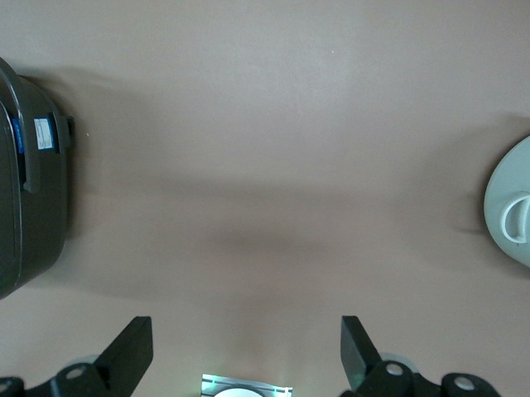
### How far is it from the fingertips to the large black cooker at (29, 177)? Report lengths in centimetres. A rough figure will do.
43 centimeters.

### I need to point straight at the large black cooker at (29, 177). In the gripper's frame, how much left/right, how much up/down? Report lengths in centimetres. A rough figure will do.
32 centimeters to the left, 7 centimeters up.

